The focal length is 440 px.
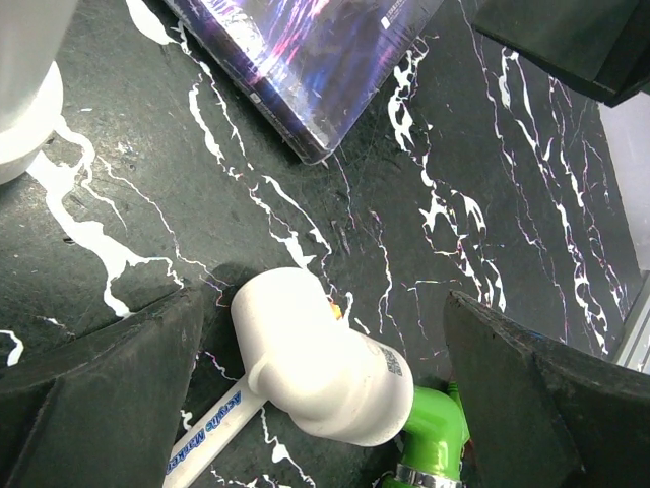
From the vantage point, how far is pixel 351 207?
19.9cm

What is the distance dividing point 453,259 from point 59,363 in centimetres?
20.2

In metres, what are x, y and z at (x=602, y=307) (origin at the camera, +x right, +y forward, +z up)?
(0.236, 0.367, -0.054)

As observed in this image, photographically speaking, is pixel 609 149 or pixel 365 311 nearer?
pixel 365 311

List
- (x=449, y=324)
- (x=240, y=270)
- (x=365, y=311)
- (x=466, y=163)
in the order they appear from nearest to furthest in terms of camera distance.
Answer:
(x=449, y=324)
(x=240, y=270)
(x=365, y=311)
(x=466, y=163)

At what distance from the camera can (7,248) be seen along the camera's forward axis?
12.1 centimetres

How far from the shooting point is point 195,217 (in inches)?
6.09

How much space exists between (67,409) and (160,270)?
78 mm

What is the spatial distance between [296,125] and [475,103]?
0.491 ft

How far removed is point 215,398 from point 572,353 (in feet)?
0.38

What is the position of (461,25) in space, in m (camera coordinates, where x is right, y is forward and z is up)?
(0.081, 0.257, 0.128)

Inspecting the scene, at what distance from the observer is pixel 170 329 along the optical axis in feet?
0.39

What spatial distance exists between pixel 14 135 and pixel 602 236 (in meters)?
0.42

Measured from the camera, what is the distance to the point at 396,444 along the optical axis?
209mm

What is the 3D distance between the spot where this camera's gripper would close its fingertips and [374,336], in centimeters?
6.5

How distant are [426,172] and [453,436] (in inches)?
5.08

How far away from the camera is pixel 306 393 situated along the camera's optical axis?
131 millimetres

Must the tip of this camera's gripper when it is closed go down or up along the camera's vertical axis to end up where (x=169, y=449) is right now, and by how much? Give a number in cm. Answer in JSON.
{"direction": "down", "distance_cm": 3.6}

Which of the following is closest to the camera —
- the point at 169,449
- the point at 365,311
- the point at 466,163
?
the point at 169,449

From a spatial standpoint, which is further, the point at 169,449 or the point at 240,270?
the point at 240,270

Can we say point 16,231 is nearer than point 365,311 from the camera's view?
Yes

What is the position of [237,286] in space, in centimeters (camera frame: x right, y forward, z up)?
(-3.2, 16.3, -1.6)

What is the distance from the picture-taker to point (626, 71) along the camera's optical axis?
8.14 inches

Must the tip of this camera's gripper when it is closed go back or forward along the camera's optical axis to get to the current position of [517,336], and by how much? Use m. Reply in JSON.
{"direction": "back", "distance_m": 0.050}

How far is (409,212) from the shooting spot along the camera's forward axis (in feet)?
0.73

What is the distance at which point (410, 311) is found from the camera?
0.724ft

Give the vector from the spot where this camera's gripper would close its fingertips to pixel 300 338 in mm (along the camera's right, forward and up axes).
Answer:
(-6, -14, -10)
